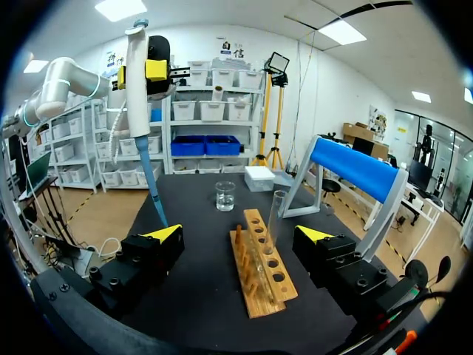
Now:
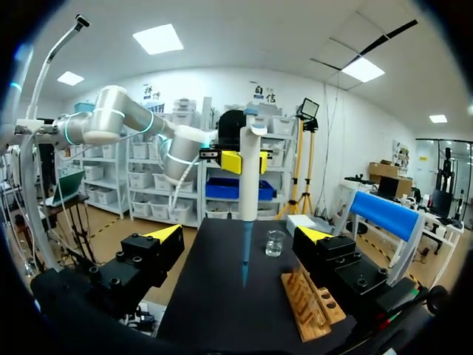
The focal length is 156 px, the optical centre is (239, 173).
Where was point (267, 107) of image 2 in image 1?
[234, 62]
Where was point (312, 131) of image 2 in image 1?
[282, 86]
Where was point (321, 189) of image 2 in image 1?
[291, 145]
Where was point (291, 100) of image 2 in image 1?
[261, 56]
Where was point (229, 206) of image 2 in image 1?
[197, 164]
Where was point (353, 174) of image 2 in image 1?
[325, 132]
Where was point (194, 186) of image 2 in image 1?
[160, 146]
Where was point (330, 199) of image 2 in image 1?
[302, 155]
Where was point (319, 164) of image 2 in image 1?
[289, 119]
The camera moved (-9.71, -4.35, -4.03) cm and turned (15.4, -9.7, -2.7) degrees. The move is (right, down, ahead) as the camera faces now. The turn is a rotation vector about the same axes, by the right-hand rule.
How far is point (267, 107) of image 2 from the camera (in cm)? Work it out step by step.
Same point in image 1: (234, 62)
Lens distortion: too large to triangulate
Depth ≈ 235.3 cm
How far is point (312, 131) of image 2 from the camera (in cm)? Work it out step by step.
Same point in image 1: (282, 86)
Lens distortion: too large to triangulate
Depth ≈ 196.8 cm
